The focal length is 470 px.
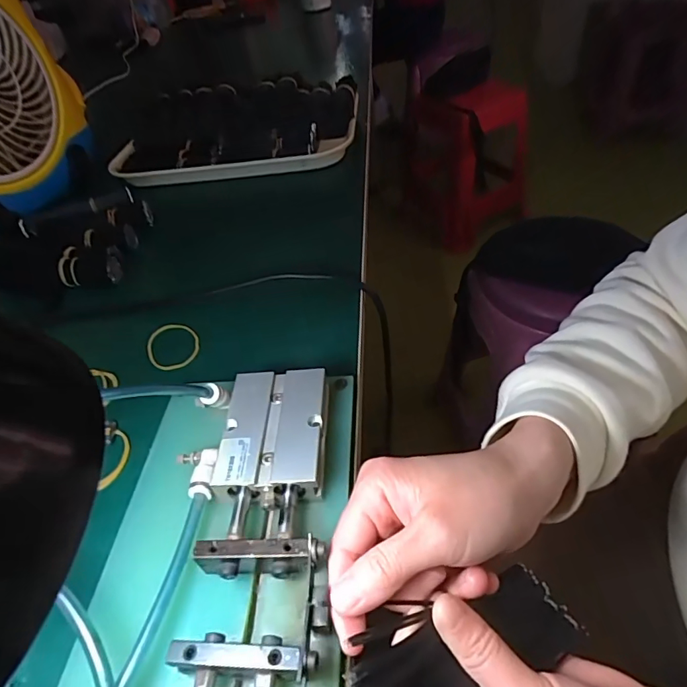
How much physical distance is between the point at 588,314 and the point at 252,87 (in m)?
0.519

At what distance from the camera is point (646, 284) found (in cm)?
30.6

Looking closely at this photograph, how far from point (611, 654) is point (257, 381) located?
1.339 ft

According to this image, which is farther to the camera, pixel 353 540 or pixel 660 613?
pixel 660 613

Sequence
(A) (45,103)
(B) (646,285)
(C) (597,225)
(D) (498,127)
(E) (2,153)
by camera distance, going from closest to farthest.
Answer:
(B) (646,285) → (E) (2,153) → (A) (45,103) → (C) (597,225) → (D) (498,127)

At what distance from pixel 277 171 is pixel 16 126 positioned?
0.919 ft

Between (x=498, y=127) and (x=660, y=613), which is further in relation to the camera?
(x=498, y=127)

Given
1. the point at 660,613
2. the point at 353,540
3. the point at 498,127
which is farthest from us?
the point at 498,127

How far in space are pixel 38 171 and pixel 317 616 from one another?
56.5 centimetres

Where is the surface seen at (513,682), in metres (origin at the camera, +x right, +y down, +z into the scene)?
(0.065, 0.129, 0.180)

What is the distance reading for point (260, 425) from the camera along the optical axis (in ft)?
0.849

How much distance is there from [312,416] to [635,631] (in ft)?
1.282

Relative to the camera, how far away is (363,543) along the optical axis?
210mm

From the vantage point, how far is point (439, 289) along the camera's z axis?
4.636ft

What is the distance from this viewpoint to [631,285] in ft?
1.018

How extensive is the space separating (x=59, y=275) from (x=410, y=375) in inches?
44.68

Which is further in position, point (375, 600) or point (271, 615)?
point (271, 615)

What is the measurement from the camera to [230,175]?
54.9cm

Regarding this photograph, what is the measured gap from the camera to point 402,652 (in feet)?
0.594

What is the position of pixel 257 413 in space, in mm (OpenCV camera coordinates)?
(-48, 40, 265)

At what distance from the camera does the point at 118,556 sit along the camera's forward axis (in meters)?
0.240

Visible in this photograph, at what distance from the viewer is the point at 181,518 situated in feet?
0.856

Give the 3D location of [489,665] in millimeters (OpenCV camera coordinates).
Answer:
(57, 126, 185)
